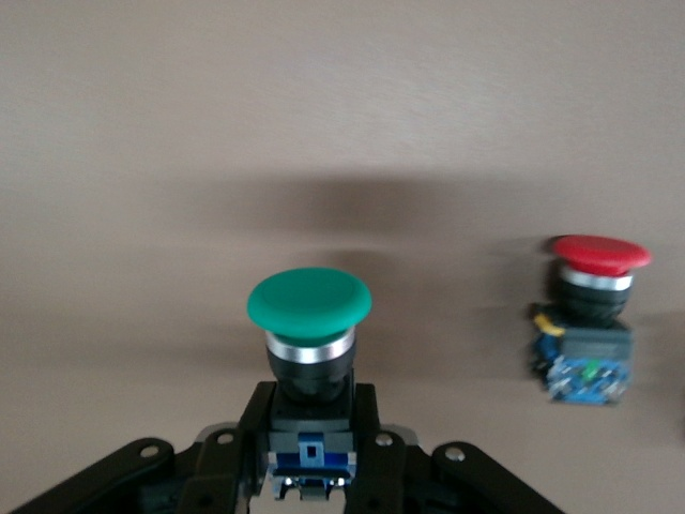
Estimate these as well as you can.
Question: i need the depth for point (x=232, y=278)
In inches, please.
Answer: The distance between the camera and point (x=232, y=278) comes out to 9.1 inches.

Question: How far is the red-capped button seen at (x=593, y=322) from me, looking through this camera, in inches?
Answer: Looking through the camera, the red-capped button seen at (x=593, y=322) is about 7.6 inches away.

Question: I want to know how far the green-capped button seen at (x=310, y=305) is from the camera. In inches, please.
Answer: In camera coordinates, the green-capped button seen at (x=310, y=305) has a depth of 4.9 inches.

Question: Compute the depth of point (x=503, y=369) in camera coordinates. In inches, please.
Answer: The depth of point (x=503, y=369) is 9.0 inches.

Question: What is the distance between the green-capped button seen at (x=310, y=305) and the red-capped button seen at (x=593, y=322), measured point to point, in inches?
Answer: From the green-capped button seen at (x=310, y=305) to the red-capped button seen at (x=593, y=322) it is 5.7 inches.

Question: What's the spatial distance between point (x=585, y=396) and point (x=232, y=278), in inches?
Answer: Point (x=585, y=396) and point (x=232, y=278) sit about 7.5 inches from each other.

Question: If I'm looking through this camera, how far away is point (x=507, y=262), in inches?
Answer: The estimated depth of point (x=507, y=262) from the camera is 8.5 inches.

